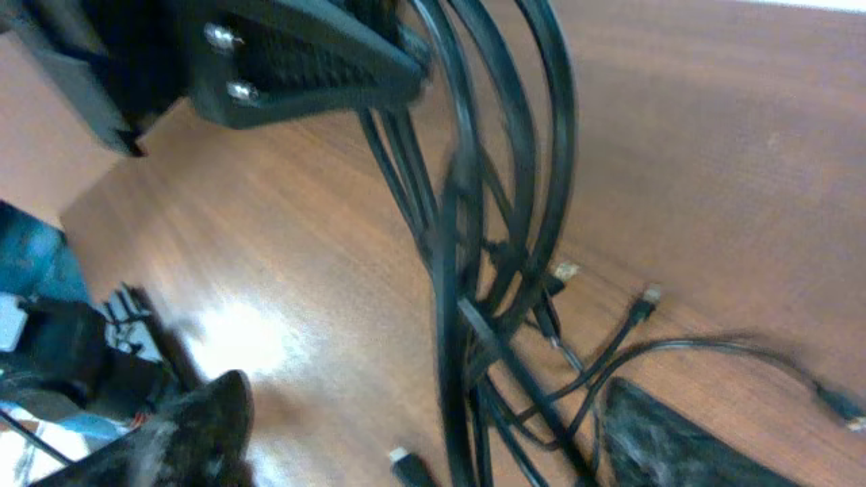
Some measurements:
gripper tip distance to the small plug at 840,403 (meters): 0.33
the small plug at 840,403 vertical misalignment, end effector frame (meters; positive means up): -0.14
